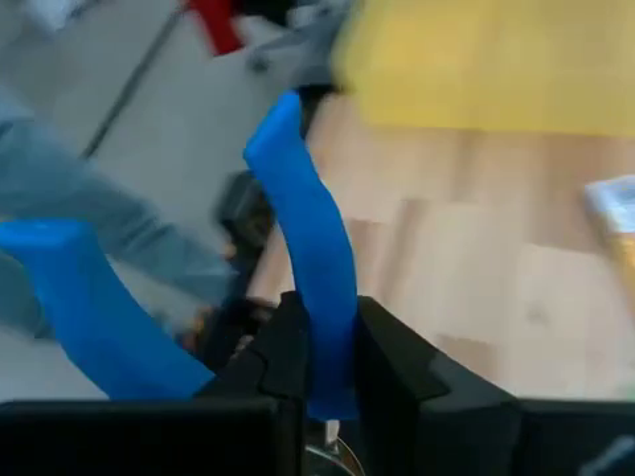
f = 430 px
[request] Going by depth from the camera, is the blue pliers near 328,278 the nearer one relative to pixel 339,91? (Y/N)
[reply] Y
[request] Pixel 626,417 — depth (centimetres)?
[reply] about 3.6 centimetres
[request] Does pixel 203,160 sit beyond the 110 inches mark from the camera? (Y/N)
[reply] N
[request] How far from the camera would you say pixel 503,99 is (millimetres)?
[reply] about 317 millimetres
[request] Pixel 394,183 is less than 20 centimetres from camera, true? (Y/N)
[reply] N
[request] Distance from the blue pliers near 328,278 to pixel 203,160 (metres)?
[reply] about 1.618 metres
